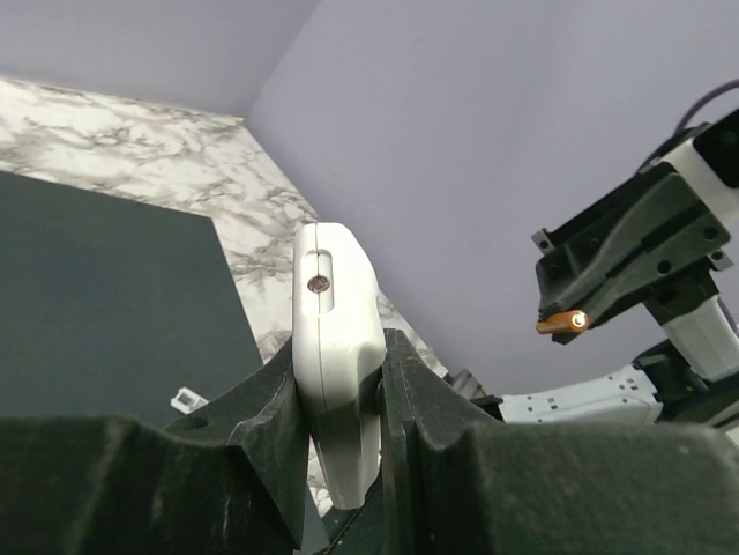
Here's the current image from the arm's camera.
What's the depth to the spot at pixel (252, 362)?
Approximately 0.511 m.
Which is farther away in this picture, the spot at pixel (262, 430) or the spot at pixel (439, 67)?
The spot at pixel (439, 67).
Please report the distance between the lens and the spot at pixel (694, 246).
Approximately 0.266 m.
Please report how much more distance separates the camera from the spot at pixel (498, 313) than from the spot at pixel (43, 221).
Approximately 0.399 m.
